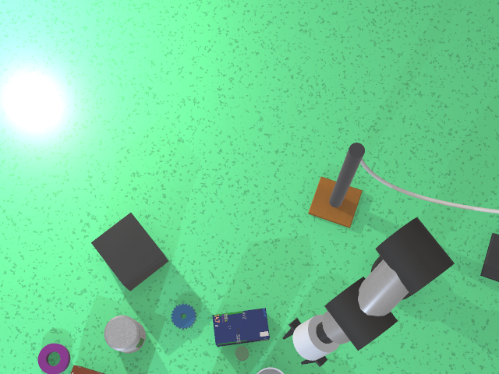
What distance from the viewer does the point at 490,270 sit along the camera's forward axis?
1705 mm

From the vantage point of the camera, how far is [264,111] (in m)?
1.828

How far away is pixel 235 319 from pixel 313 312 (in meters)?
0.191

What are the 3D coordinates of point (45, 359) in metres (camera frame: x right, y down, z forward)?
(-0.450, 0.382, 1.656)

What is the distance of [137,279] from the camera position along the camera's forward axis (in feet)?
5.464

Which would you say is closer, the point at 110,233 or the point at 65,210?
the point at 110,233

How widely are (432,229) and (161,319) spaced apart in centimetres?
65.8

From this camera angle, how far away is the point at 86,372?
158.8 centimetres

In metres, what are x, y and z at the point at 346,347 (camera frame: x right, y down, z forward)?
(0.217, 0.360, 1.676)

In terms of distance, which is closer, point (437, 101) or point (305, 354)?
point (305, 354)

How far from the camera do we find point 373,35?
1.880m

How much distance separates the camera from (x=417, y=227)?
1172 millimetres

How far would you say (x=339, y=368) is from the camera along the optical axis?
5.461 ft

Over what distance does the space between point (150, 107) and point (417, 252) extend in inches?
35.18

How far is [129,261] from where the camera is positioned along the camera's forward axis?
5.383 ft

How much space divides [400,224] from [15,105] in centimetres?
97.4
